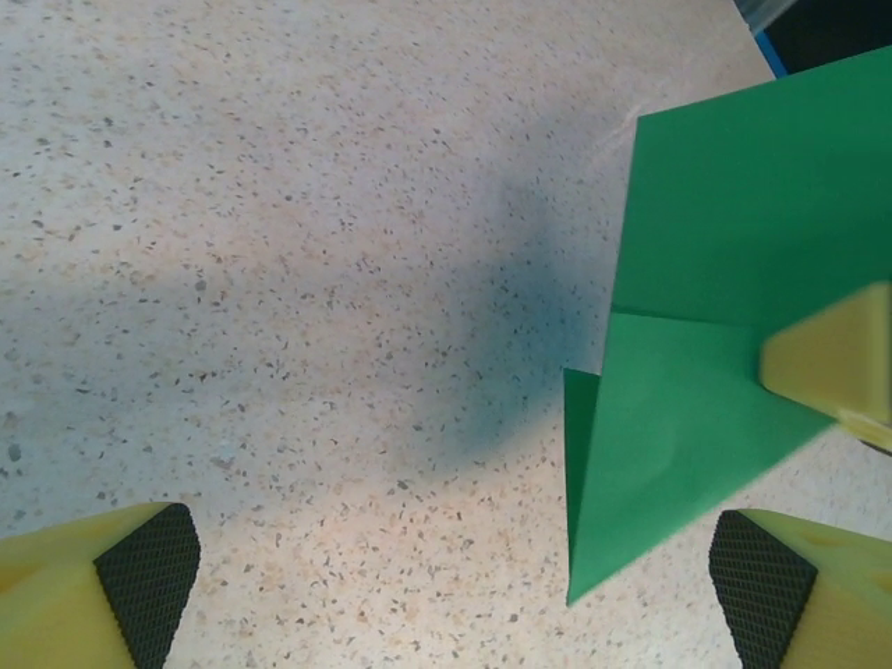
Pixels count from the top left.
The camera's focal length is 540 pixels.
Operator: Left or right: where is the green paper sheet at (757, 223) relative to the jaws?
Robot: right
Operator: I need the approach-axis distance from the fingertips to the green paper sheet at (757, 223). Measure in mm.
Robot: roughly 125mm
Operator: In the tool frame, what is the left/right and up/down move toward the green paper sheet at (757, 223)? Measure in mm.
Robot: right 108mm, then up 20mm
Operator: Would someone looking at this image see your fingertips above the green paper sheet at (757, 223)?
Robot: no
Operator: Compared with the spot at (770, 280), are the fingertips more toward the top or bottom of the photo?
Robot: bottom
